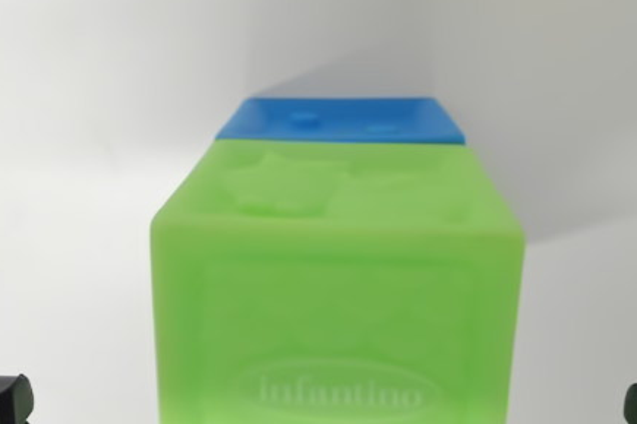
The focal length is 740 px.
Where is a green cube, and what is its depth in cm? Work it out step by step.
Pixel: (337, 281)
Edges: (156, 333), (511, 342)
Apparent span = √((511 − 156)² + (342 − 333)²) = 355 px
Physical span ≈ 5.3 cm
Depth = focal length × physical span / apparent span = 740 × 5.3 / 355 = 11.0 cm
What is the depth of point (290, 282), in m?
0.107
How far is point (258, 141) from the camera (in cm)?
15.6
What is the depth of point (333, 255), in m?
0.106
